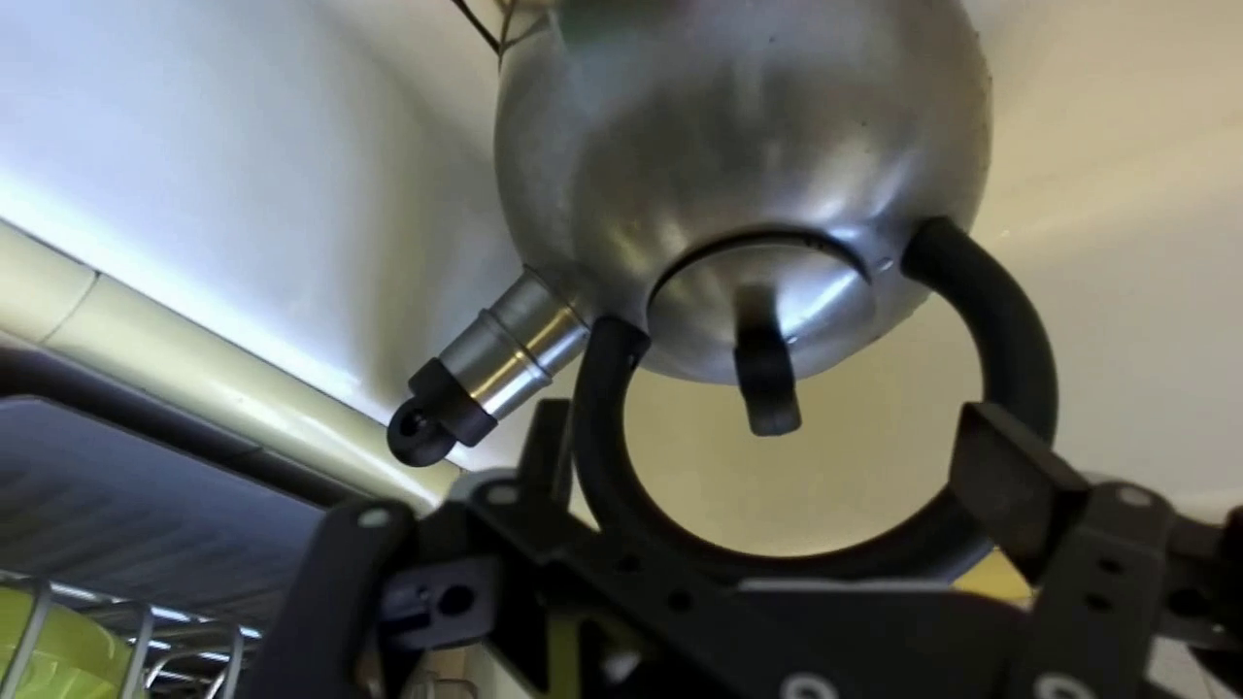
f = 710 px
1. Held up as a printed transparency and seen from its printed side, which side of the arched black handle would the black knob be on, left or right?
left
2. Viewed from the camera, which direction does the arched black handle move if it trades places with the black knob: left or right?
left
